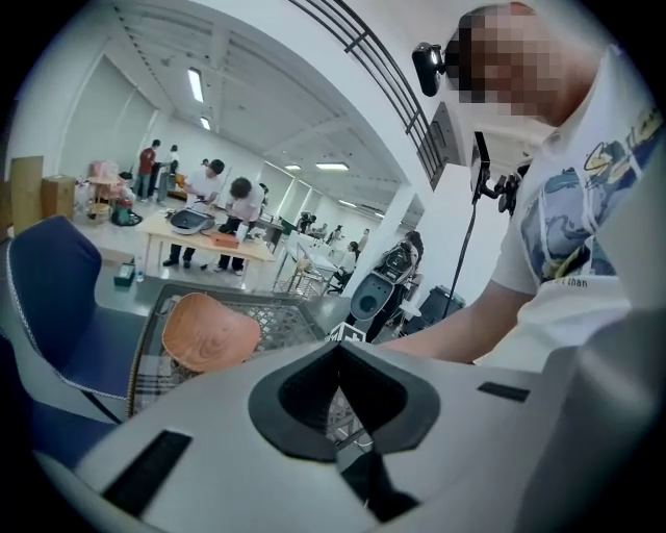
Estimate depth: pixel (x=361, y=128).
From the lens, pixel (x=361, y=128) is about 1625 millimeters away.
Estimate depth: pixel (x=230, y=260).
From the lens, pixel (x=230, y=260) is about 2404 millimeters away.
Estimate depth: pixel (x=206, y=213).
From the lens, pixel (x=206, y=213) is about 1453 millimeters away.
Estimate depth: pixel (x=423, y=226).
From the lens, pixel (x=423, y=226) is about 3028 millimeters away.
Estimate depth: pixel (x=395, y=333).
From the lens, pixel (x=395, y=333) is about 2366 millimeters away.
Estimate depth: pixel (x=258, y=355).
From the lens, pixel (x=258, y=355) is about 415 millimeters away.
